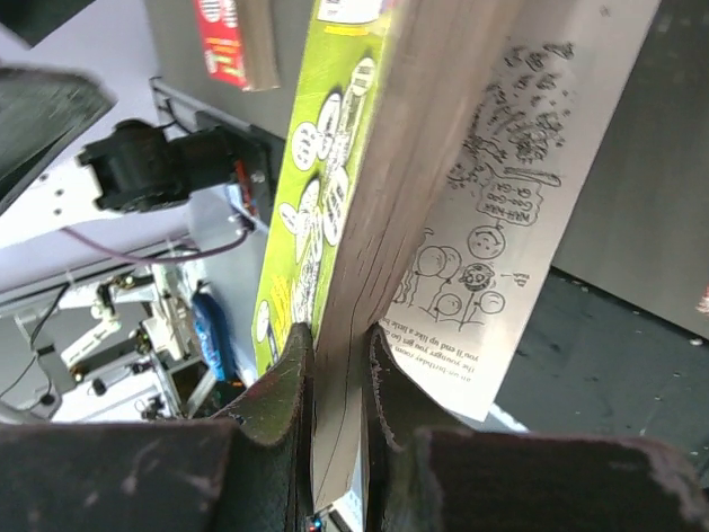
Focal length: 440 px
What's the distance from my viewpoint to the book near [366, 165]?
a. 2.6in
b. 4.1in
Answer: b.
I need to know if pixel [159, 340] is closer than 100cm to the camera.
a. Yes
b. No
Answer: b.
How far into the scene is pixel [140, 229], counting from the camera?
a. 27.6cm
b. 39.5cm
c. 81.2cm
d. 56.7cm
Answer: c.
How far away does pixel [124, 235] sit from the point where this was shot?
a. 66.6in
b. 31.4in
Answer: b.
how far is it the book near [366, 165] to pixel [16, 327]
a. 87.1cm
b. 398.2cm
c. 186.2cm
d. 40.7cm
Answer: a.
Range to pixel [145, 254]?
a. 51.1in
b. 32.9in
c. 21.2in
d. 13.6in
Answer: b.
